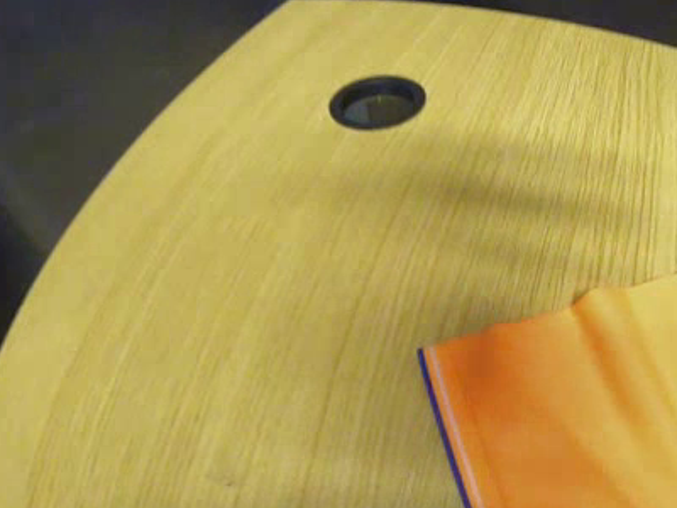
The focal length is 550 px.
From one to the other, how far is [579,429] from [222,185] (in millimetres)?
227

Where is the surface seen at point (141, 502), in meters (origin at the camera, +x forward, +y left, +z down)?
(0.197, 0.092, 0.107)

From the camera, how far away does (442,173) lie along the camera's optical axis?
27.1cm

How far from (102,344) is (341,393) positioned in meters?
0.127

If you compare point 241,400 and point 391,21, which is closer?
point 241,400

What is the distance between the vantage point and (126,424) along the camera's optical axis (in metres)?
0.220

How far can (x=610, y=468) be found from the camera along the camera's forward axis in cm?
16.6

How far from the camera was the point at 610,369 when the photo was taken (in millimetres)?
190

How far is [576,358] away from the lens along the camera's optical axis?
0.643ft

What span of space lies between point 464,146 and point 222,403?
18.7 cm

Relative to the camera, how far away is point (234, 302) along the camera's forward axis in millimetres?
246

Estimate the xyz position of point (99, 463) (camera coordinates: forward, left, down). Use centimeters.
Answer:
(21.2, 11.6, 9.3)

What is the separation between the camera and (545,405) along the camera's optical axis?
187 millimetres

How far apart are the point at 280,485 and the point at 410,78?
0.269 meters

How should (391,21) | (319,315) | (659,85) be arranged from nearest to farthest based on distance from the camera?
(319,315) < (659,85) < (391,21)

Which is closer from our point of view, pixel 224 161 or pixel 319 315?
pixel 319 315

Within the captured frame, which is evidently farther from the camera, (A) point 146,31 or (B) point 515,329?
(A) point 146,31

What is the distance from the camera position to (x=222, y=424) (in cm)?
21.1

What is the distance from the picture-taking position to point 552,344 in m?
0.202

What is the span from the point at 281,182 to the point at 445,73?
13.2 cm

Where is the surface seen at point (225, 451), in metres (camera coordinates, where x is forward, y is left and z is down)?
(0.204, 0.050, 0.084)

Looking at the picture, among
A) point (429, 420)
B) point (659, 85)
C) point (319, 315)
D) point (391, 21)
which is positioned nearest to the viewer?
point (429, 420)

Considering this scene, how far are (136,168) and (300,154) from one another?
11.0 cm
